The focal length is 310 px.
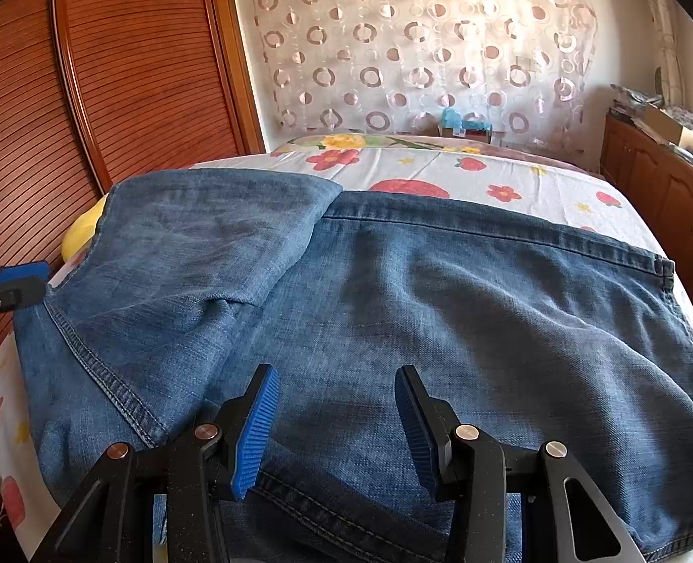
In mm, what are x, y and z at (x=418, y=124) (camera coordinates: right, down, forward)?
(465, -1010, 1841)

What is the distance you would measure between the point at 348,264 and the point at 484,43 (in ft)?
6.44

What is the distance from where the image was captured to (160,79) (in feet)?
2.56

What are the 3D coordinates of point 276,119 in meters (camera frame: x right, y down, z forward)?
(-0.504, -1.197, 2.095)

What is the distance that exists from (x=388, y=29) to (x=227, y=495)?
6.988 ft

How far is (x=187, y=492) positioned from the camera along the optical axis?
5.2 centimetres

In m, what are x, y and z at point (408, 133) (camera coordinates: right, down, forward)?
(0.407, -0.964, 1.905)

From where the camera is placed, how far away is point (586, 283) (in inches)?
8.28

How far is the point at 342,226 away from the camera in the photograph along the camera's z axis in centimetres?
26.8

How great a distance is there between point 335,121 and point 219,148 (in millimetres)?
1102

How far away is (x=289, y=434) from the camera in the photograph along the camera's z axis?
142mm

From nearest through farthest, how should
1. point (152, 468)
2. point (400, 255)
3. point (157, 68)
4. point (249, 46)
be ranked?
point (152, 468) → point (400, 255) → point (157, 68) → point (249, 46)

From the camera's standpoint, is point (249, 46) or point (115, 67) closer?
point (115, 67)

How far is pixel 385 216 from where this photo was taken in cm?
27.0

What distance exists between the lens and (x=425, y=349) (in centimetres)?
18.3

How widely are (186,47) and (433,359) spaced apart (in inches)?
50.68

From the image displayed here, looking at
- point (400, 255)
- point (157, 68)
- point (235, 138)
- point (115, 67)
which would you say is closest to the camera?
point (400, 255)

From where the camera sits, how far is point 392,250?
24.0 cm

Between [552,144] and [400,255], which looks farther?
[552,144]

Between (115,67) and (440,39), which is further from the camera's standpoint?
(440,39)

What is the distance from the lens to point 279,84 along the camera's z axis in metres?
1.90

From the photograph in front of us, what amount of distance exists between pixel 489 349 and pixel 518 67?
199.5cm

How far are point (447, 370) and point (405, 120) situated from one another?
6.651ft
